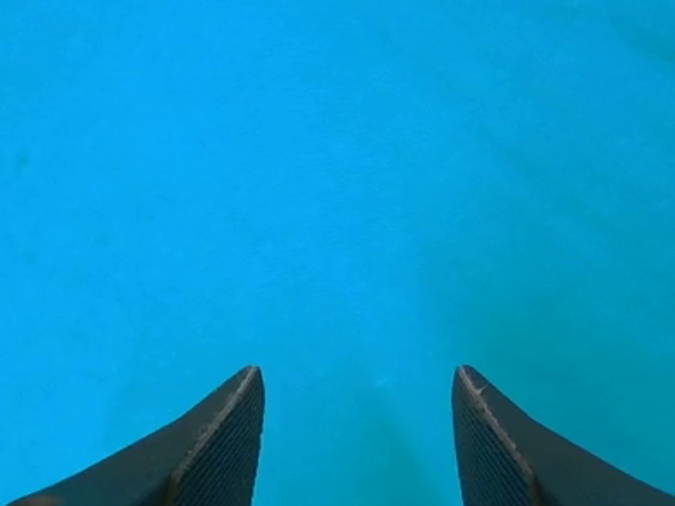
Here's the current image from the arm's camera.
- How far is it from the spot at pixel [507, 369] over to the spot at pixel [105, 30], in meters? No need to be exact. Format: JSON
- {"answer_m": 0.24}
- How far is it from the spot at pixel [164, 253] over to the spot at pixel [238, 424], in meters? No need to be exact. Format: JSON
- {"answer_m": 0.18}
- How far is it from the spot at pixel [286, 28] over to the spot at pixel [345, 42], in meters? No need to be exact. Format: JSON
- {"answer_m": 0.03}
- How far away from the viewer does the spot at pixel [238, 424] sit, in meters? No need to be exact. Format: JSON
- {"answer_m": 0.12}
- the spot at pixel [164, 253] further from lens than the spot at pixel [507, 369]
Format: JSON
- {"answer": true}
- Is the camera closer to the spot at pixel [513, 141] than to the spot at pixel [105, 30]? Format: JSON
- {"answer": true}
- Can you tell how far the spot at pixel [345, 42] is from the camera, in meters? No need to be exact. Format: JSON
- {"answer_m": 0.28}
